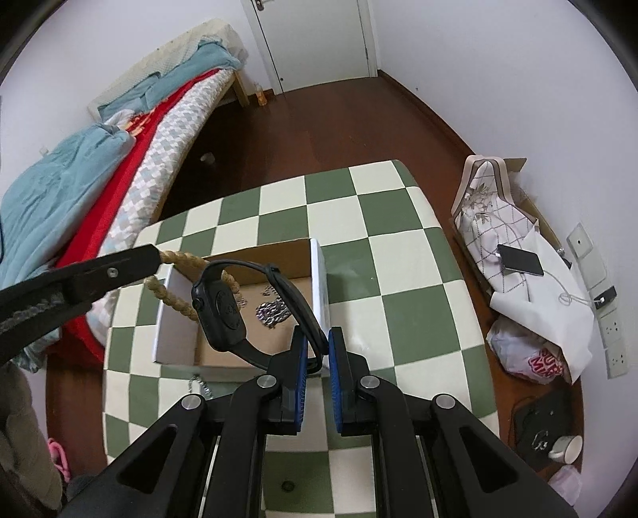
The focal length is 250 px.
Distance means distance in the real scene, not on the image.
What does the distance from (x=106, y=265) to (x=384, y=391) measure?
13.3 centimetres

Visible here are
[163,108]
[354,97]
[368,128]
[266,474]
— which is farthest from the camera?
[354,97]

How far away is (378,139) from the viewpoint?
114.0 centimetres

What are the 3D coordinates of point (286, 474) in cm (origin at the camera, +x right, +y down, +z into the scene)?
(-3.3, 21.4, 19.1)

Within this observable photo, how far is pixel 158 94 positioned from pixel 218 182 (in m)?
0.99

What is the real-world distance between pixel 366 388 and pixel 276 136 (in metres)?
1.57

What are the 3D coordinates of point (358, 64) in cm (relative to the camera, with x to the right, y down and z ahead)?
(35.8, -180.1, 155.4)

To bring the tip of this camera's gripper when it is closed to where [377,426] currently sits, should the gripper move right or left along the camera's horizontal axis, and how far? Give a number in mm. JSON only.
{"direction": "right", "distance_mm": 16}

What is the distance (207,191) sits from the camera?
3.916 feet

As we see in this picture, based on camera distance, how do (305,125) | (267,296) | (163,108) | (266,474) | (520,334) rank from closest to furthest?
1. (266,474)
2. (267,296)
3. (520,334)
4. (163,108)
5. (305,125)

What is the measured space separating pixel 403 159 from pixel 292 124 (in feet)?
2.60

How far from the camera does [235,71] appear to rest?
1.28m

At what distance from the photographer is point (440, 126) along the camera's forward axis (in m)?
1.08

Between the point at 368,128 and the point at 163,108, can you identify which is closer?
the point at 163,108

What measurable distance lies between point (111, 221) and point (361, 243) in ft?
1.99

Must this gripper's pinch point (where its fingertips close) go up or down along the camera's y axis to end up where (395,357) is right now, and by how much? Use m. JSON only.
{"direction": "down", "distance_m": 0.052}

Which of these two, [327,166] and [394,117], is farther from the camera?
[394,117]

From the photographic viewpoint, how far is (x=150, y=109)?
1126 millimetres

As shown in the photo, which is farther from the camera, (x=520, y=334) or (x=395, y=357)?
(x=520, y=334)

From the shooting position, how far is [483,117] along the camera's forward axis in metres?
0.69

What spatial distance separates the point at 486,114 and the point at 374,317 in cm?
100.1

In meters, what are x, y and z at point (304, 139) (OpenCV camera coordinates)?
(-0.077, -0.752, 1.259)

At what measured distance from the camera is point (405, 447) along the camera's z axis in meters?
0.05

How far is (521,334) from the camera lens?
1.517 ft

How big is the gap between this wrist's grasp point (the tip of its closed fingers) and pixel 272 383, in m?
0.06

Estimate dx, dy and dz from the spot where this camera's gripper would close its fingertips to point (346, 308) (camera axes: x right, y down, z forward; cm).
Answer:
(3.2, 0.5, 14.3)

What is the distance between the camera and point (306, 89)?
68.01 inches
